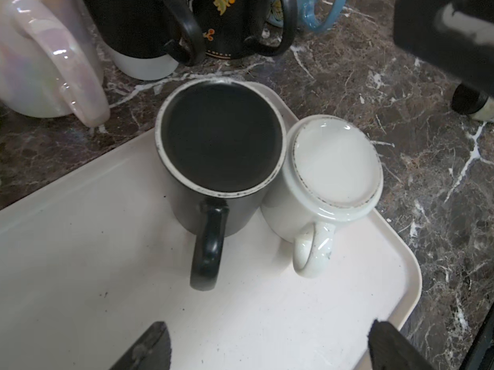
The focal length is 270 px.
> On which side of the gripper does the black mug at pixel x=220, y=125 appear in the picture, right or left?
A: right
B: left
B: left
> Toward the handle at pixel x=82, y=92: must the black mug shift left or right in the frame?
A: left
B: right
A: left
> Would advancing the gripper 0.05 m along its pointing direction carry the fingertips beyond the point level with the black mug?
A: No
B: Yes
A: No
